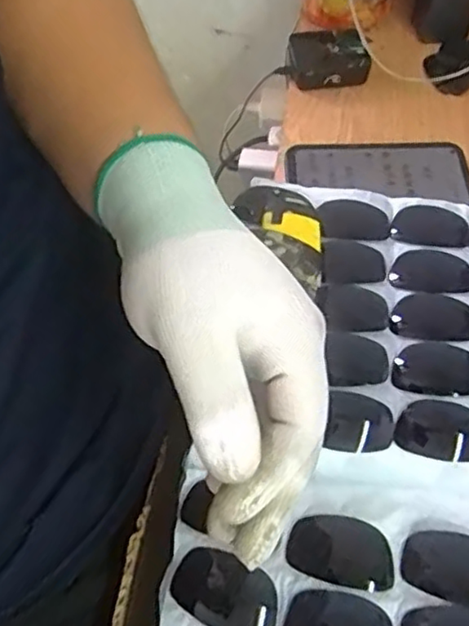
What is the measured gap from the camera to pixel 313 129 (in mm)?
592

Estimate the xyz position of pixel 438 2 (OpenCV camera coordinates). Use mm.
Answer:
(215, -327, 625)

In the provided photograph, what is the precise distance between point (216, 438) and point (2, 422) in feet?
0.340

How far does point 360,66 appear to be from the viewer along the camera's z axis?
614 millimetres

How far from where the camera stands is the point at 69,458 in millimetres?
340

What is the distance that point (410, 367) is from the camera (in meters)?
0.426

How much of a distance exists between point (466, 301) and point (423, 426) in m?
0.084

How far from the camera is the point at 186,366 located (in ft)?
0.787

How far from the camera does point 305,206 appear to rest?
42.6 cm

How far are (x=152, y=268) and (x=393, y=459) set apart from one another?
209mm

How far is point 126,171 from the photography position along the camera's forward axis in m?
0.281

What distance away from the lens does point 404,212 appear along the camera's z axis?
462 mm

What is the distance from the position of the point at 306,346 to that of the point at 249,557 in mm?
81

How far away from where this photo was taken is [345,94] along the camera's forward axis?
623 mm

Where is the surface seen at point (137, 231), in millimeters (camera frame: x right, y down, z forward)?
(-39, -34, 265)

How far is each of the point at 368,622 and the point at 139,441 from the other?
0.508 ft

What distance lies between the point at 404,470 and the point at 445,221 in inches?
6.96

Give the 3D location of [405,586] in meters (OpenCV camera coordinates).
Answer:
(0.089, 0.136, 0.346)
